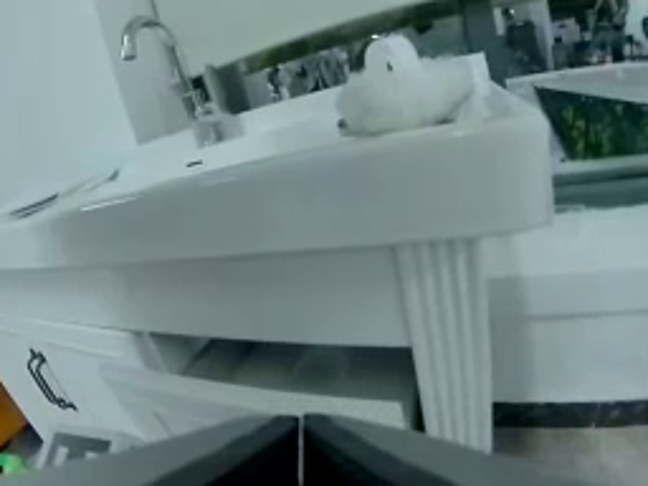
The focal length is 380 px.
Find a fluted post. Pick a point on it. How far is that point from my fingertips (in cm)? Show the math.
Where the fingertips would meet: at (280, 392), depth: about 10.7 cm
Fluted post: at (446, 330), depth: about 21.2 cm
Forward = object depth - fingertip depth = 21.2 - 10.7 = 10.5 cm
Right of the fingertips: about 9.2 cm
Down from the fingertips: about 1.6 cm
Total distance = sqrt(forward^2 + right^2 + down^2) = sqrt(10.5^2 + 9.2^2 + 1.6^2) = 14.1 cm
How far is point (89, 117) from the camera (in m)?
0.945
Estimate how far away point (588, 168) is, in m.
0.984
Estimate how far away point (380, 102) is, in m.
0.341
